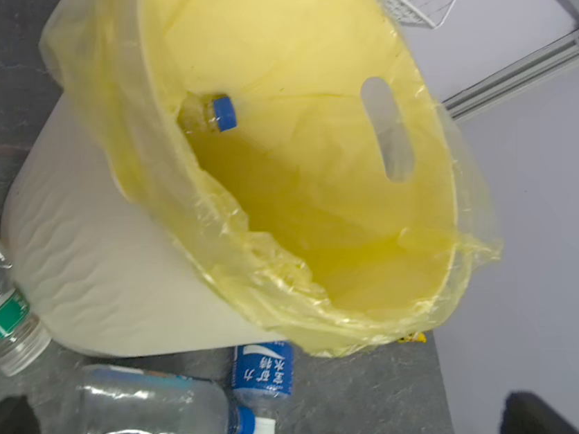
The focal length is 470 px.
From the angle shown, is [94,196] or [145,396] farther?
[145,396]

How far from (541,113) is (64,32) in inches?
30.55

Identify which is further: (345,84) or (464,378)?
(464,378)

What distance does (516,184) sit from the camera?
0.794m

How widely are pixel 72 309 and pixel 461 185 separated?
292mm

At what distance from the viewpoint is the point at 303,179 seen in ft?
1.481

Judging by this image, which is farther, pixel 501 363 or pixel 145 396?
pixel 501 363

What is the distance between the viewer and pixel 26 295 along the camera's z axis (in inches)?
14.65

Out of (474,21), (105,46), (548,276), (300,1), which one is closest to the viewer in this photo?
(105,46)

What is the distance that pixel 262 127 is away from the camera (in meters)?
0.463

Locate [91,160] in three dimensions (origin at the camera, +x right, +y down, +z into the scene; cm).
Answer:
(-10.1, -2.7, 23.2)

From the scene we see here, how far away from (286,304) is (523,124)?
2.388ft

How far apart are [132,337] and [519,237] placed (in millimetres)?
662

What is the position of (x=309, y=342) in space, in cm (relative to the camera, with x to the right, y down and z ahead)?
(1.0, 6.0, 25.4)

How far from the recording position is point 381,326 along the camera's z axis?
9.26 inches

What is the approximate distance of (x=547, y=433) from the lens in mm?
88

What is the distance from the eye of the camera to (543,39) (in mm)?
745

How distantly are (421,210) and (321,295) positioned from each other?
0.172 meters

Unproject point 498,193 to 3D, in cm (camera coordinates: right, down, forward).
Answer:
(34.8, -4.2, 81.1)

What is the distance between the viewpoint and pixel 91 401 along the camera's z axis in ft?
1.215

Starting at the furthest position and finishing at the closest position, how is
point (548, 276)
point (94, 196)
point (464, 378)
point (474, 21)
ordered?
point (464, 378), point (548, 276), point (474, 21), point (94, 196)

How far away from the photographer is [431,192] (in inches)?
14.06

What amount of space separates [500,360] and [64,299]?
0.677 m
